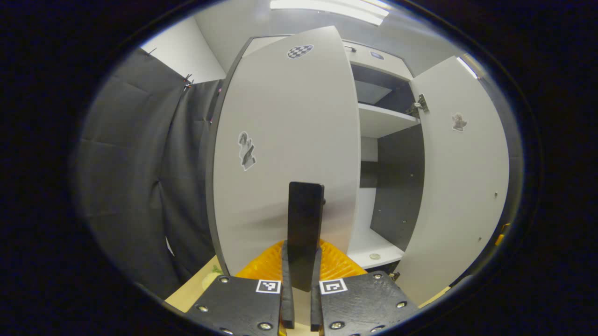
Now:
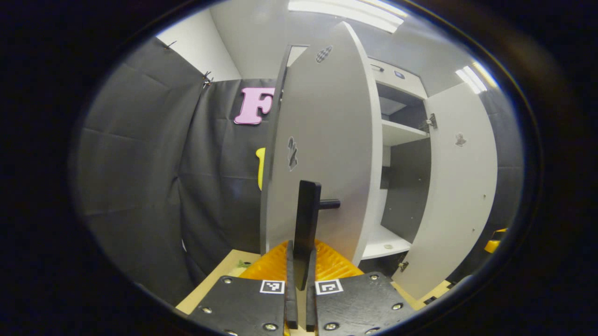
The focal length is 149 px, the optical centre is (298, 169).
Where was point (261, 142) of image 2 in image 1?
hidden
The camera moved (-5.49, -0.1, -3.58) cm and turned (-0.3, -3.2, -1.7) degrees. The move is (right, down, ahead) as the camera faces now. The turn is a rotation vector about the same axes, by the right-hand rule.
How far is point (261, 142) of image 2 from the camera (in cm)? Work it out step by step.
Match in image 1: hidden, so can't triangulate
Depth ≈ 62.5 cm
